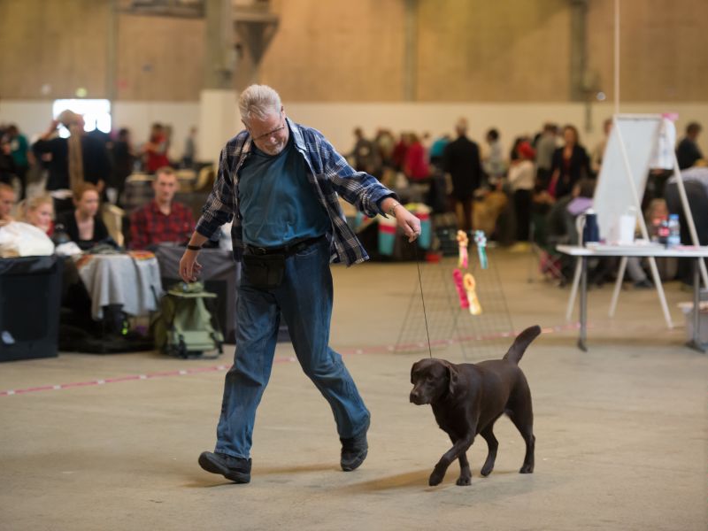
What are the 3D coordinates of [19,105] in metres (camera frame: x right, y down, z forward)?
(-7.27, -3.48, 45.11)

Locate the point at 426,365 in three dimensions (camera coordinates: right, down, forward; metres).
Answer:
(0.25, 0.34, 7.16)

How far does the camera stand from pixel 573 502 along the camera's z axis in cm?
724

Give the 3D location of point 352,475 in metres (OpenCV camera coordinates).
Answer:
(-0.01, 0.80, 7.89)

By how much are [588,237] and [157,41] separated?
30.2 metres

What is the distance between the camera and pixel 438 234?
1444 cm

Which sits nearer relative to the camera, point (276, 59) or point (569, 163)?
point (569, 163)

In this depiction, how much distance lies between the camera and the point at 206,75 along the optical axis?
33748 mm

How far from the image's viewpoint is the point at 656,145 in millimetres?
15420

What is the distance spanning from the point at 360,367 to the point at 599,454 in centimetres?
399

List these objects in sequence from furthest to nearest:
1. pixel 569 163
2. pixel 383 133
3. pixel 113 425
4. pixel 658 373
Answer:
pixel 383 133 → pixel 569 163 → pixel 658 373 → pixel 113 425

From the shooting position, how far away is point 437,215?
27.3 meters

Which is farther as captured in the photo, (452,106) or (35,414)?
(452,106)

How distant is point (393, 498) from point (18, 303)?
548 centimetres

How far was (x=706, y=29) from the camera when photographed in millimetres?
35422

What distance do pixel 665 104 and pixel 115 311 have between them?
23880 millimetres

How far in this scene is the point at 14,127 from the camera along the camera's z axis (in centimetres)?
3344

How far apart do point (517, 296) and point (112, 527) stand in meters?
12.6

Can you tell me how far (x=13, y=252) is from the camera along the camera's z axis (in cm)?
1253

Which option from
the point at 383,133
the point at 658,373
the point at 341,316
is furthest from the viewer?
the point at 383,133

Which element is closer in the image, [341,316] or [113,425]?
[113,425]

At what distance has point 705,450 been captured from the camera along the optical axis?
8.66 metres

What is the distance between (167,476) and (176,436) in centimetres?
122
